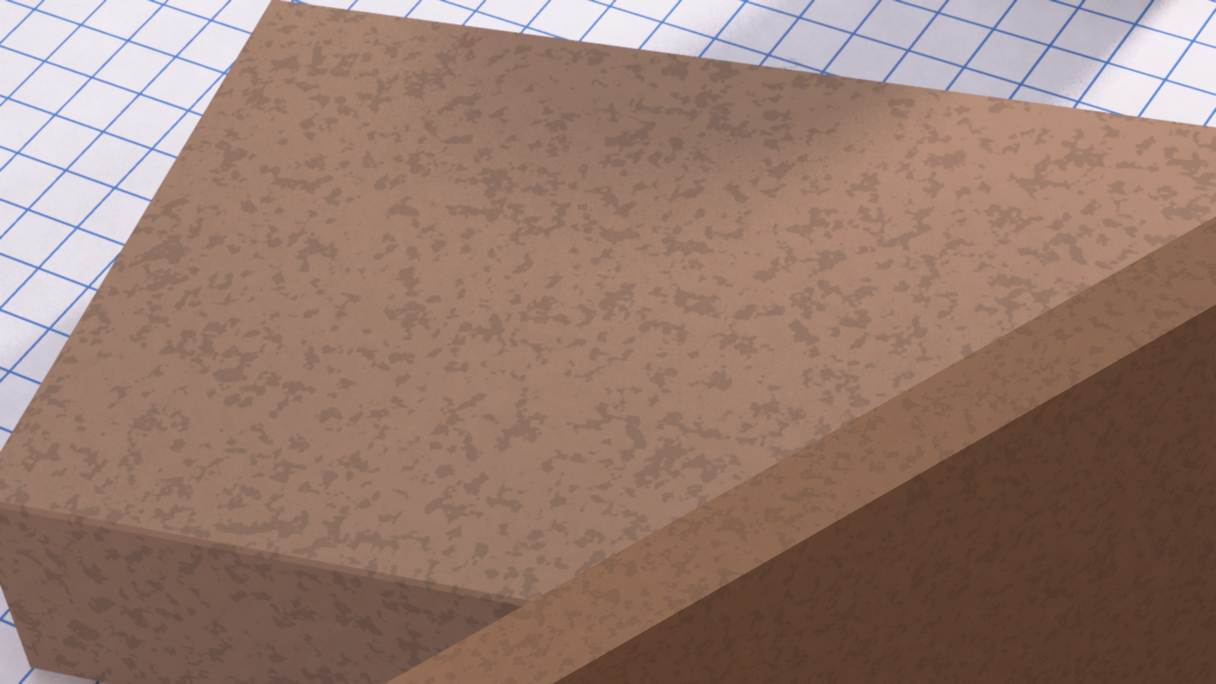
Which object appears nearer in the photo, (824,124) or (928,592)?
(928,592)

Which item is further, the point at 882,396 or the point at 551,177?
the point at 551,177

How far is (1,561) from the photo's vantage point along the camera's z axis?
0.636 meters

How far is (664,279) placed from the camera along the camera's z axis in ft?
2.108

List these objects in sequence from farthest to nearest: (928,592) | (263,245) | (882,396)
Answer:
(263,245) > (882,396) > (928,592)

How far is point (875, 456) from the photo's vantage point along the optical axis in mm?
439

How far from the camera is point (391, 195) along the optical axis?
0.666 metres

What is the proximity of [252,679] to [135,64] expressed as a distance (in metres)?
0.184

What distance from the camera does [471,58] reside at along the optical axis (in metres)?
0.691

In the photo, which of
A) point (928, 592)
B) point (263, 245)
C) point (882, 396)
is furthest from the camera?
point (263, 245)

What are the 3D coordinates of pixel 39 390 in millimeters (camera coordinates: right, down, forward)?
(-99, 8, 642)

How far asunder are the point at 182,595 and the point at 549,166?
10.6 centimetres

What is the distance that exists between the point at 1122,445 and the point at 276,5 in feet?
0.964

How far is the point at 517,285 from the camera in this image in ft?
2.120

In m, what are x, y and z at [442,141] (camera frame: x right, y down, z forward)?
(-0.030, -0.037, 0.675)

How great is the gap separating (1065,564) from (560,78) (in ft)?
0.794

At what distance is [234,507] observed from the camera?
0.617 m

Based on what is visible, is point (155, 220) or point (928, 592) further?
point (155, 220)

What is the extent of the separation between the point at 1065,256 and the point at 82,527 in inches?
6.86

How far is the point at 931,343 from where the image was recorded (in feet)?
2.047

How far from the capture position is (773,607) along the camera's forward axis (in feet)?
1.427

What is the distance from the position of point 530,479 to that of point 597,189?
0.231ft

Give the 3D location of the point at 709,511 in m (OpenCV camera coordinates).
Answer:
(0.012, 0.020, 0.436)
